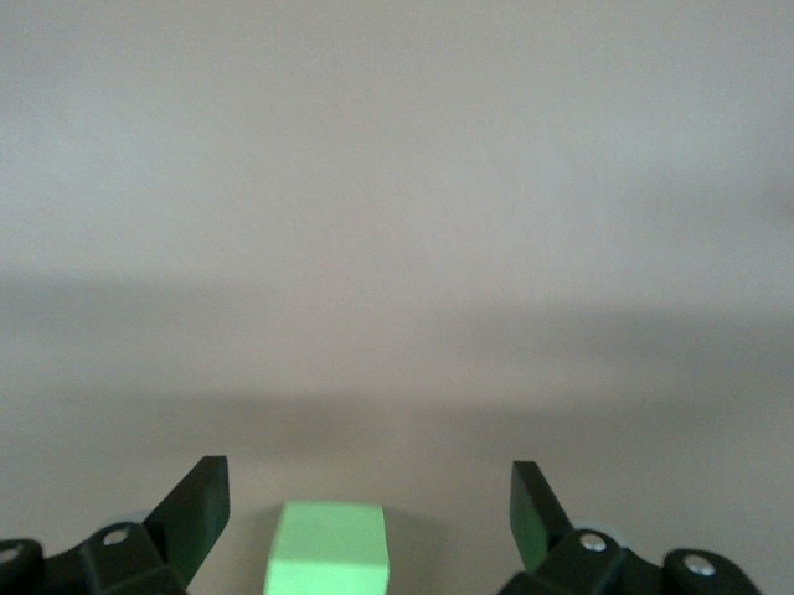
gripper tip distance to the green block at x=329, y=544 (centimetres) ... 11.7
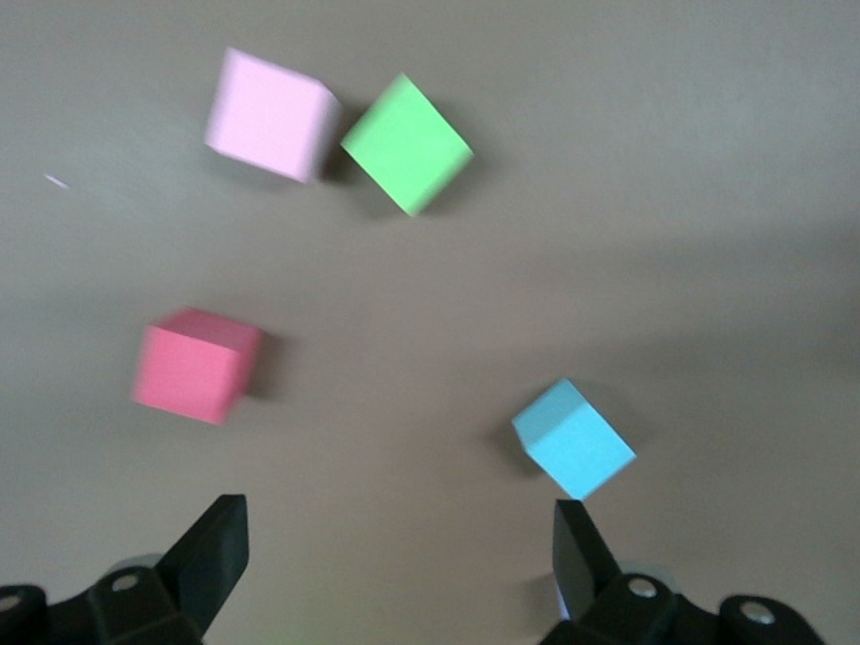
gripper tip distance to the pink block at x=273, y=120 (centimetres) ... 26.8
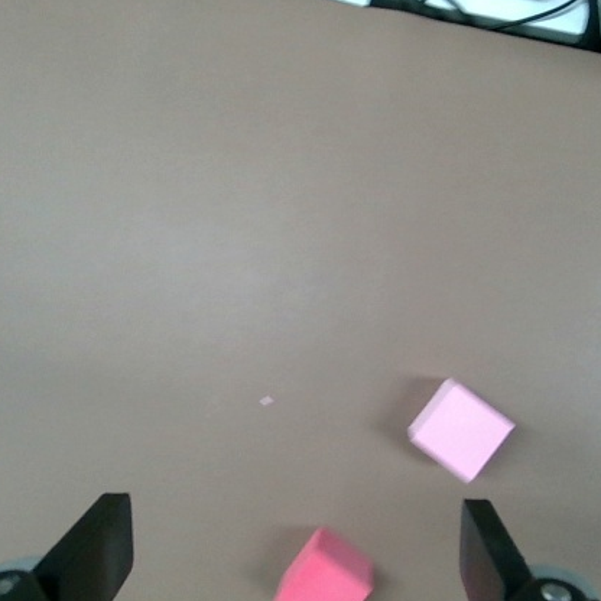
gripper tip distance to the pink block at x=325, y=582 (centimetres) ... 35.4
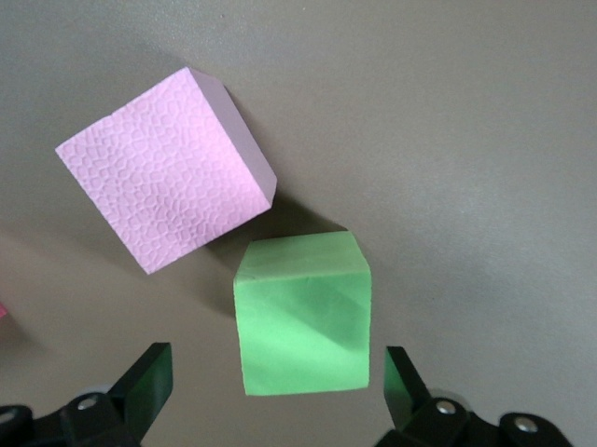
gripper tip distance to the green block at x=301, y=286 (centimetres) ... 4.2
